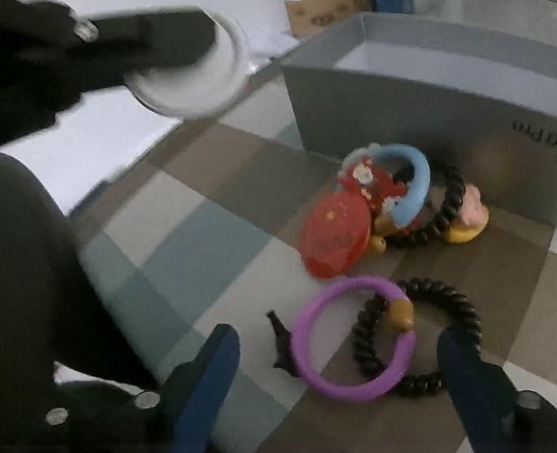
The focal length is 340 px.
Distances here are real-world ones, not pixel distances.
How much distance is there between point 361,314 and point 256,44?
1200mm

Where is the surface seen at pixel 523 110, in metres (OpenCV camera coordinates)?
(0.096, -0.049, 0.106)

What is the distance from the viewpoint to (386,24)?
20.9cm

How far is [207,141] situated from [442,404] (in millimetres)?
238

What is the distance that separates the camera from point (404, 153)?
0.478 feet

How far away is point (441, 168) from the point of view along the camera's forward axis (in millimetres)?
142

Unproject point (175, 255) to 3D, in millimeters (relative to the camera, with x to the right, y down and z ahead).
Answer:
(-61, 17, 196)

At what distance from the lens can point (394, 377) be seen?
10.5 cm

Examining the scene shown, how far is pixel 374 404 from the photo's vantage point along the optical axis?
11.5cm

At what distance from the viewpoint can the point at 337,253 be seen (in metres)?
0.14

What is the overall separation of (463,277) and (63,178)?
1051 millimetres

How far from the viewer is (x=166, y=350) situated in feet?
0.51

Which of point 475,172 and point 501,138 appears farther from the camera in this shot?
point 475,172

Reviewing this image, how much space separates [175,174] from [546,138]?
0.23 meters

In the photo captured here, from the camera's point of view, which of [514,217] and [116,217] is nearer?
[514,217]

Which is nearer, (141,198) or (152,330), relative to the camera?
(152,330)

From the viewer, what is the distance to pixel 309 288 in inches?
6.17
